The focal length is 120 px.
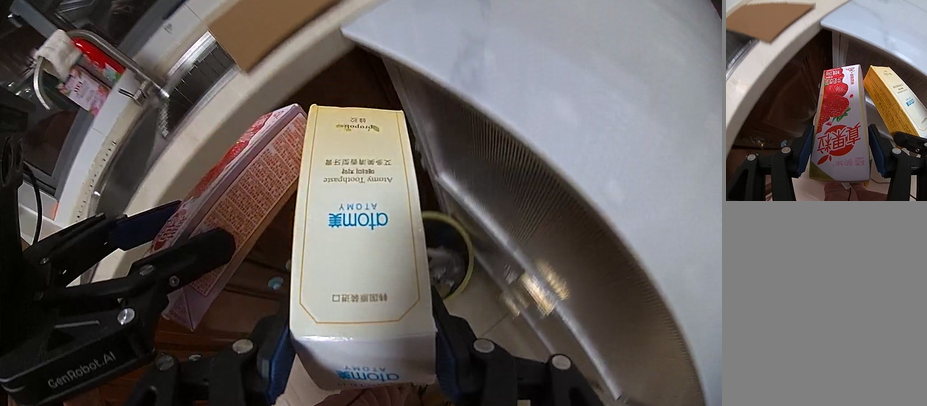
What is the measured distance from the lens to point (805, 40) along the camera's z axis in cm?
24.7

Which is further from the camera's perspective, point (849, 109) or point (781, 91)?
point (781, 91)

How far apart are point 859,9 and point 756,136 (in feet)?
1.455

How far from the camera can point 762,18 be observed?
0.847 feet

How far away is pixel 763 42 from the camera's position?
223 millimetres

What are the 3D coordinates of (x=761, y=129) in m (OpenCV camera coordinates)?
(-0.182, 0.081, 0.299)

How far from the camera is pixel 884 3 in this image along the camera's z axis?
27.6cm

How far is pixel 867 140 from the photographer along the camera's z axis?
0.306 ft

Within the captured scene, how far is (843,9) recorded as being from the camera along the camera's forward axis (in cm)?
25.5

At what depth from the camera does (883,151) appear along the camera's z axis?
73mm

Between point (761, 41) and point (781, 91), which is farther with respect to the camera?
point (781, 91)

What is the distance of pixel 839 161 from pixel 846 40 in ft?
0.910

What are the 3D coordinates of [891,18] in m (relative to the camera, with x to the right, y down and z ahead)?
(0.169, -0.223, 0.240)

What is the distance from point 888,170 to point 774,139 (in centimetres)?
41.1

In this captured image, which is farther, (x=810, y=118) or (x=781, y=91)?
(x=810, y=118)

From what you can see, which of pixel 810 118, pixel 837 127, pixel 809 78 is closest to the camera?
pixel 837 127

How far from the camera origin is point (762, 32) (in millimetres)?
227

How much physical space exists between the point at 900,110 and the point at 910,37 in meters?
0.214

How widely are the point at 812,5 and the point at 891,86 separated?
29.1 cm

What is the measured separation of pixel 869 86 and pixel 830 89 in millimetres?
60

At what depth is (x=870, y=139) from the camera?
9.8 cm

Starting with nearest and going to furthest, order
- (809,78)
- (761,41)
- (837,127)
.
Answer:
(837,127) → (761,41) → (809,78)

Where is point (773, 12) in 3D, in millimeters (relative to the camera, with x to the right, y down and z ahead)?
(-162, -248, 263)
